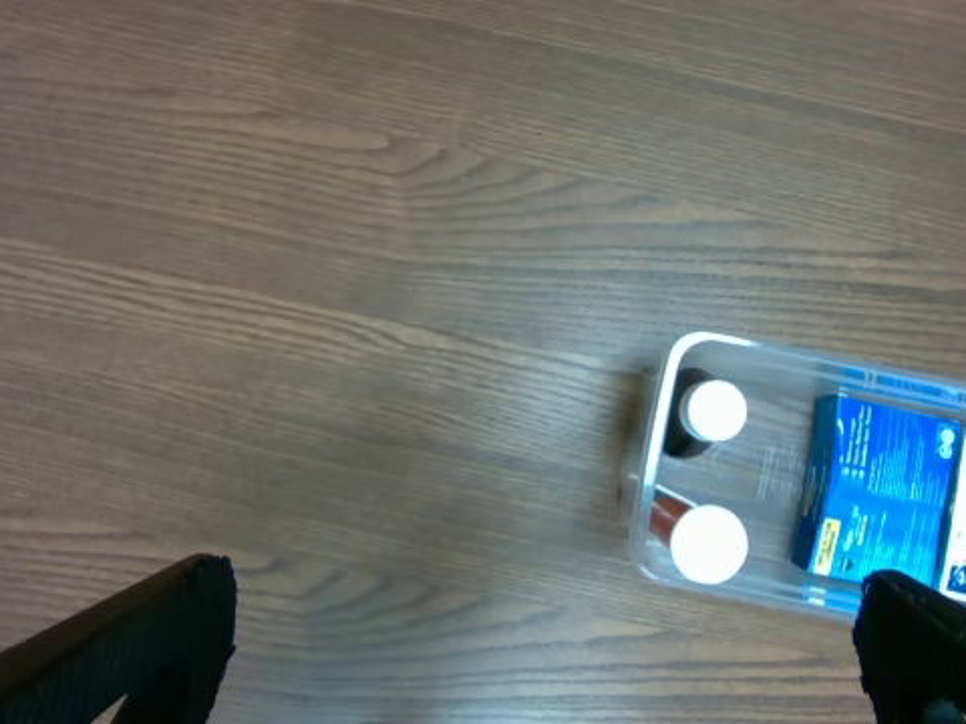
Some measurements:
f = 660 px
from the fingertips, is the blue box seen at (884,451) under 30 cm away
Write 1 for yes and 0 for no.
0

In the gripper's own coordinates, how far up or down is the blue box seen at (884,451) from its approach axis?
down by 15.7 cm

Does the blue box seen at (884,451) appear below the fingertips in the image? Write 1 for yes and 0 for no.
0

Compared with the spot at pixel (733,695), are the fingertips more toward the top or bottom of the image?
top

